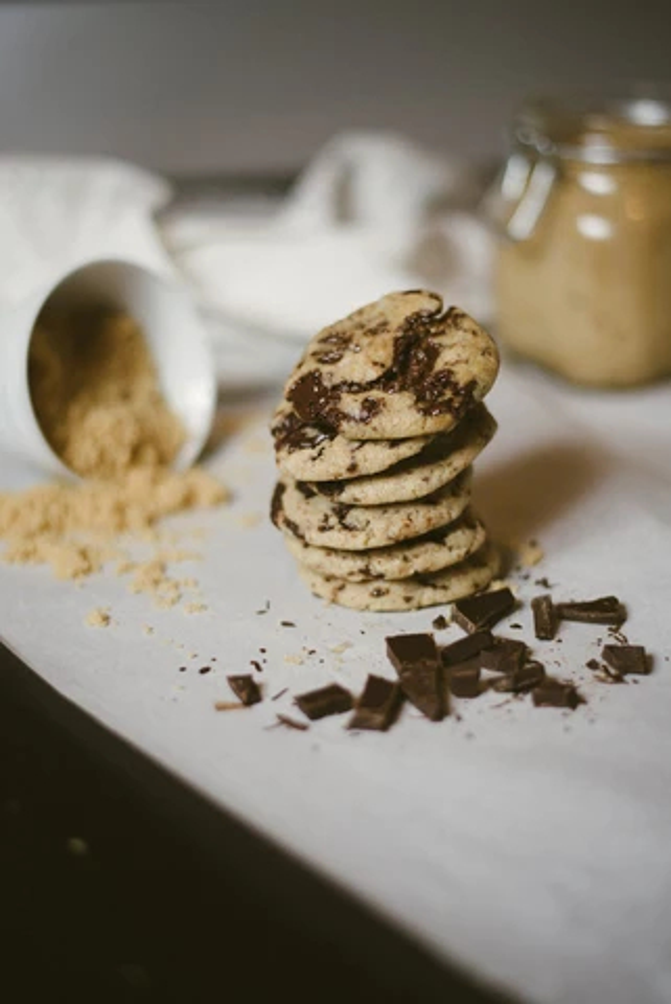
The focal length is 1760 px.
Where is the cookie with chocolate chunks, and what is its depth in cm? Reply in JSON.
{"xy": [394, 369], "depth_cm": 57.9}
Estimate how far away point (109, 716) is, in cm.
54.0
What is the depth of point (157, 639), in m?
0.58
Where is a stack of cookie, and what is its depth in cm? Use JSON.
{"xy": [385, 454], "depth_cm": 56.5}
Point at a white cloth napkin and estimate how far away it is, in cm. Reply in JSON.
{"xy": [339, 239], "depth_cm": 83.4}
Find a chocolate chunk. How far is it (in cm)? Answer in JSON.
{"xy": [419, 672], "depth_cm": 55.1}
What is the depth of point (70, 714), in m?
0.54
